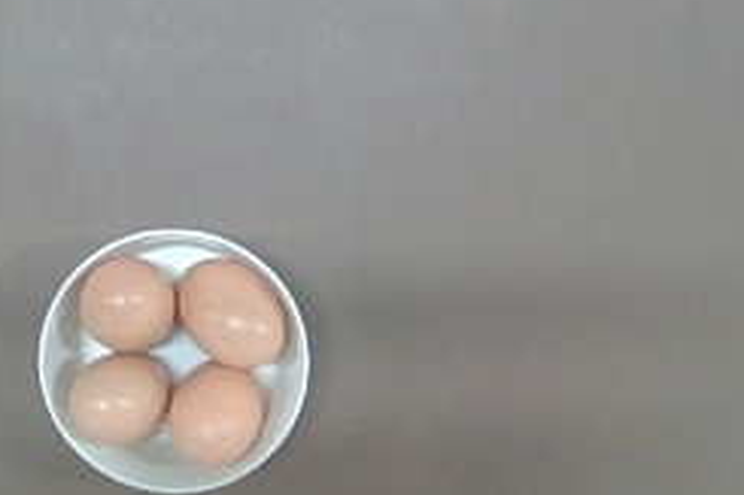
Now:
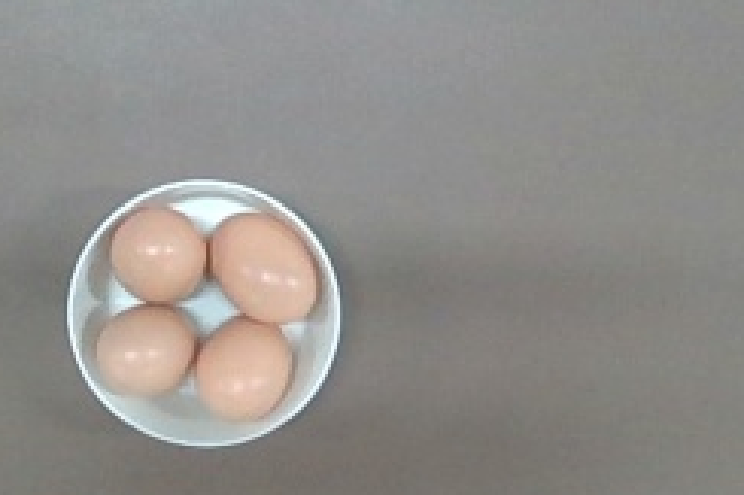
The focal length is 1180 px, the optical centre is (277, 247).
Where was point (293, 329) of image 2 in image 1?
[264, 372]
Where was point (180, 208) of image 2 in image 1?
[147, 257]
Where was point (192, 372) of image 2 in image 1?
[166, 418]
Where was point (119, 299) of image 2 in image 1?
[91, 349]
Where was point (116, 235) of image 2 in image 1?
[84, 286]
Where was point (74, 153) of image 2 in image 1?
[42, 206]
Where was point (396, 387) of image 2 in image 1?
[370, 425]
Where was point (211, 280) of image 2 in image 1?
[180, 327]
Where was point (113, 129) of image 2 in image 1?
[80, 181]
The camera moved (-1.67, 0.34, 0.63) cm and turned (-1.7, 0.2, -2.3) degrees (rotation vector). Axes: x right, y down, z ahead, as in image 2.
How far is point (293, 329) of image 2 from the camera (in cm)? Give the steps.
In image 1: (264, 372)
Lens distortion: small
Without the rotation = (264, 372) rotated by (1.7, -0.2, 2.3) degrees = (256, 336)
Shift in x = 256 − 293 = -37 px
Pixels from centre = 256 − 277 = -21 px
Depth = (focal length × move right − pixels from centre × move ahead) / shift = (1180 × (-1.67) − (-21) × 0.63) / (-37) = (-1970.6 − (-13.23)) / (-37) = -1957.37 / (-37) = 52.9 cm
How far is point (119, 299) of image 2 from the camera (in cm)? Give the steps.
In image 1: (91, 349)
Lens distortion: small
Without the rotation = (91, 349) rotated by (1.7, -0.2, 2.3) degrees = (84, 306)
Shift in x = 84 − 119 = -35 px
Pixels from centre = 84 − 277 = -193 px
Depth = (focal length × move right − pixels from centre × move ahead) / shift = (1180 × (-1.67) − (-193) × 0.63) / (-35) = (-1970.6 − (-121.59)) / (-35) = -1849.01 / (-35) = 52.8 cm
